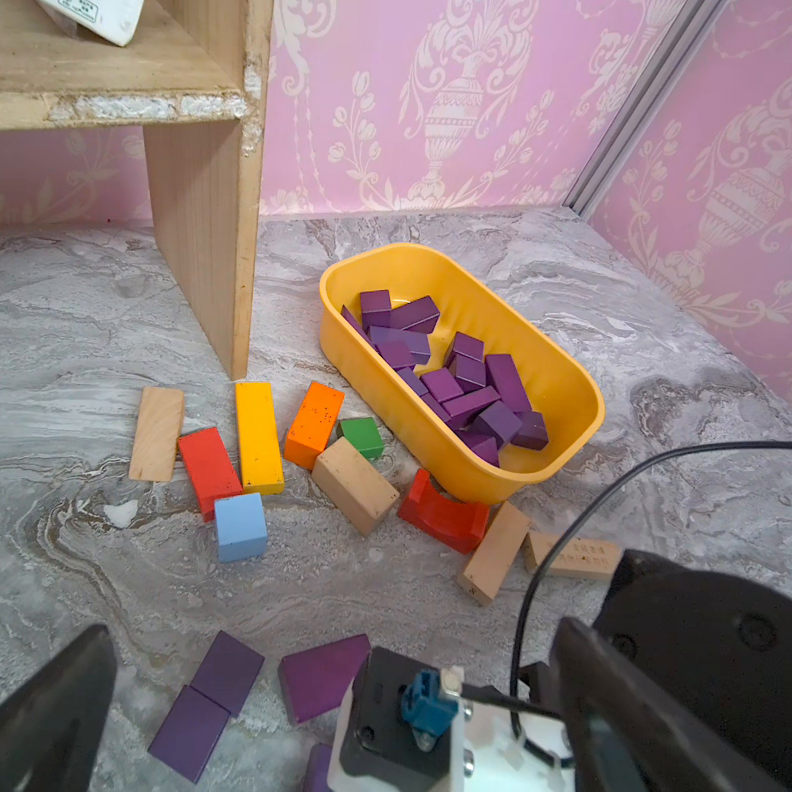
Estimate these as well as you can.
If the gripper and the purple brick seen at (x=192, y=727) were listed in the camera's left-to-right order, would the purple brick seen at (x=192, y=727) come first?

Yes.

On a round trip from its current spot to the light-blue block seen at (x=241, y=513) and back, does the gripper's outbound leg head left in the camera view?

Yes.

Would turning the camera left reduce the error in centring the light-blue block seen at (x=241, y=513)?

Yes.

